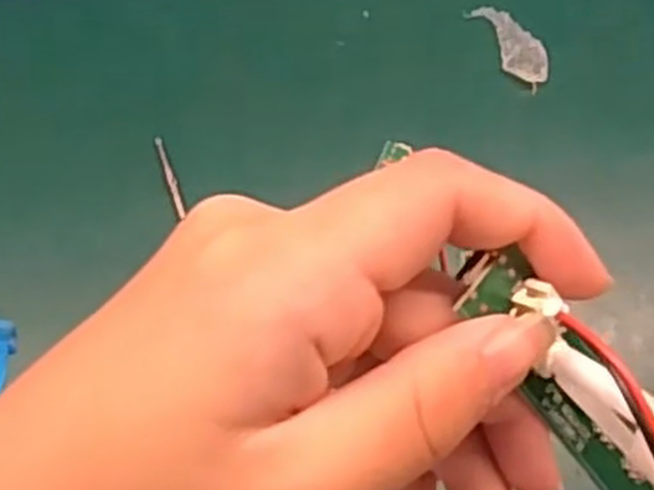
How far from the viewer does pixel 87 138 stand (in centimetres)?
46.9

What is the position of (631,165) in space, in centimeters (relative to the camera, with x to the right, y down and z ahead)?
(16.1, -4.2, 47.4)

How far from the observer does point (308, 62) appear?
0.495 m

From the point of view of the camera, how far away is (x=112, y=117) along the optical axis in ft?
1.559

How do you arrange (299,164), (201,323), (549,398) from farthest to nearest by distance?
(299,164)
(549,398)
(201,323)

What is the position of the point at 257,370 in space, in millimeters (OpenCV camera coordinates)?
(-11, 19, 140)

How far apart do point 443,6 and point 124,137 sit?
194 millimetres

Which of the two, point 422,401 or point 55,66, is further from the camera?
point 55,66

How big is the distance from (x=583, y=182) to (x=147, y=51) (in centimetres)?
24.6

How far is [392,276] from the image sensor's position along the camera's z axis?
0.497ft

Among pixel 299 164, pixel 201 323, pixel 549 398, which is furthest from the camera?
pixel 299 164

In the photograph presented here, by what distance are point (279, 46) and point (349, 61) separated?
4.0cm

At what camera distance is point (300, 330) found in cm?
14.2

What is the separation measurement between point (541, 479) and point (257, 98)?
335 mm

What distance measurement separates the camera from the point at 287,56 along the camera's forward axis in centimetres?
49.6

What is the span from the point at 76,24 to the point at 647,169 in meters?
0.320

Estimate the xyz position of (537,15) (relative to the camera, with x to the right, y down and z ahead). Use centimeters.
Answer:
(12.1, -13.1, 50.8)

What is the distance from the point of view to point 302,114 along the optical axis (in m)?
0.483

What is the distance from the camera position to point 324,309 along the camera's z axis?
14.3cm

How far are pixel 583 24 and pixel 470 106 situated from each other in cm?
8.9

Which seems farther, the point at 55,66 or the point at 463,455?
the point at 55,66

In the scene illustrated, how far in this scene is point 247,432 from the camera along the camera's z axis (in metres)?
0.143

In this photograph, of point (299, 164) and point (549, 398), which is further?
point (299, 164)
